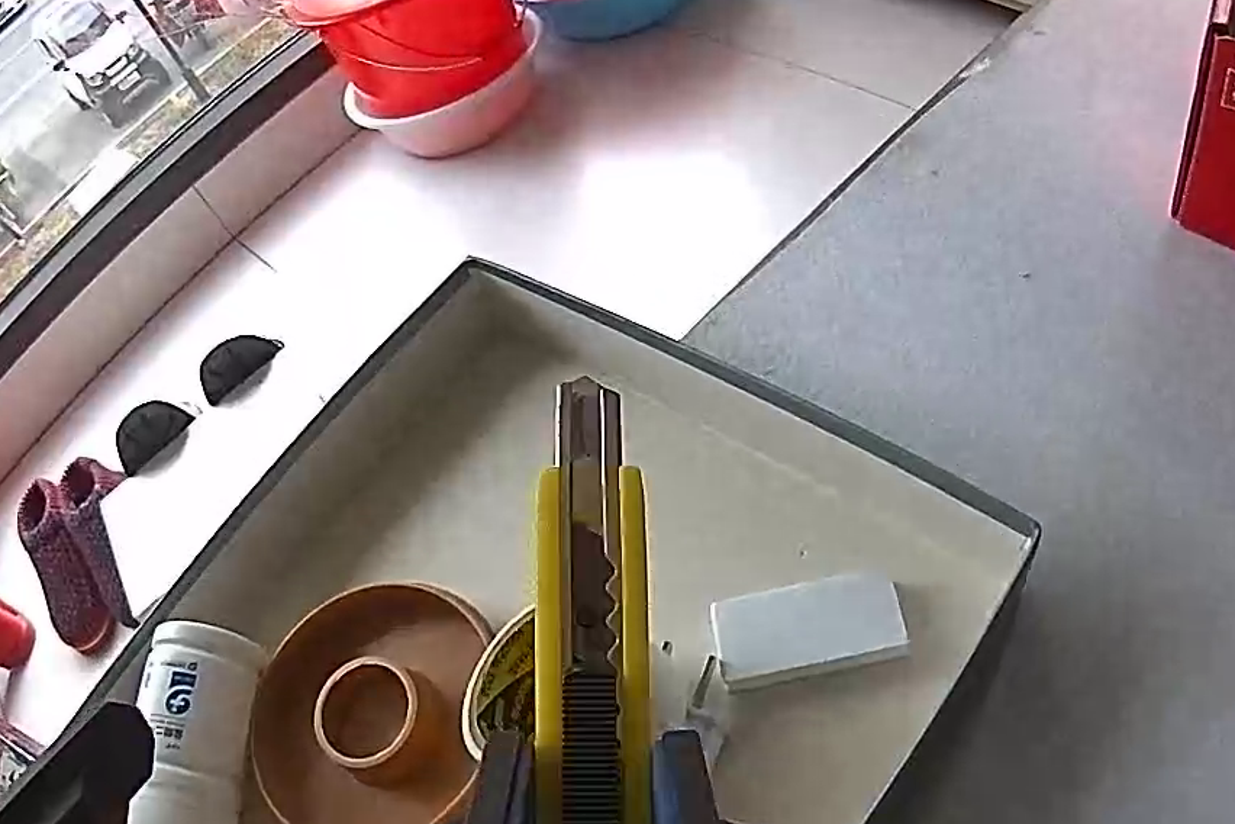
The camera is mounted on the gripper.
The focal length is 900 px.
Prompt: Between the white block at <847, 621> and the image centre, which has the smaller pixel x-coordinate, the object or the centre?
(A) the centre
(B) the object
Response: A

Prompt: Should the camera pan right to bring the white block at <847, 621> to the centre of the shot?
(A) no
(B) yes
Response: B

